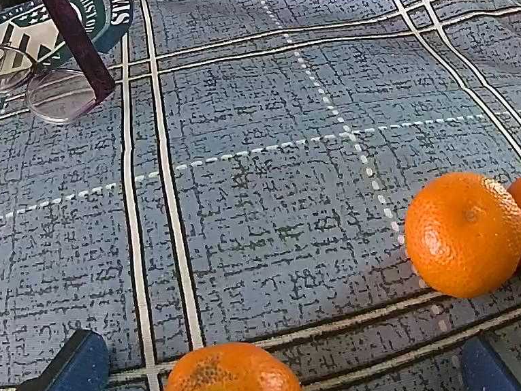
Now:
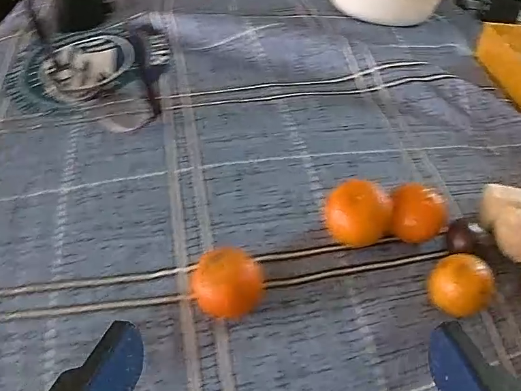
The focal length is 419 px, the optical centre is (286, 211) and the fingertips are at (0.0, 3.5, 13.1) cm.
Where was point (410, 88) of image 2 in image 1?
[478, 26]
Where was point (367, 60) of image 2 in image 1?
out of view
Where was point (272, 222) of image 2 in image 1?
[305, 259]
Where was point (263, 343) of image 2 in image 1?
out of view
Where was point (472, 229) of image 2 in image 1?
out of view
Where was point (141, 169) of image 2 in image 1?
[80, 183]
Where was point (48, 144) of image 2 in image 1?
out of view
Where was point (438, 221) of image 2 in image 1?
out of view
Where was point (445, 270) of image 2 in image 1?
out of view
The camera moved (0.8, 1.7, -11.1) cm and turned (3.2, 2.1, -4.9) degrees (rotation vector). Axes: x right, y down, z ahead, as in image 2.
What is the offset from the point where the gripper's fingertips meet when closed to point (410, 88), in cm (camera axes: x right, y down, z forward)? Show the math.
Same point in image 1: (478, 26)
Lens distortion: too large to triangulate
Estimated depth ≈ 32.8 cm
Right of the camera ≈ 10.3 cm
Down from the camera ≈ -10.2 cm
Offset = (right, down, depth) − fingertips = (10.3, -10.2, 32.8) − (0.0, 3.5, 13.1) = (10.3, -13.7, 19.7) cm
Would the fingertips close on that exact spot? no
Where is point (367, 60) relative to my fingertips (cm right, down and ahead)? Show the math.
Same point in image 1: out of view, so can't triangulate
Estimated depth ≈ 33.4 cm
Right of the camera ≈ 6.8 cm
Down from the camera ≈ -12.8 cm
Offset = (right, down, depth) − fingertips = (6.8, -12.8, 33.4) − (0.0, 3.5, 13.1) = (6.8, -16.3, 20.3) cm
Would the fingertips close on that exact spot? no
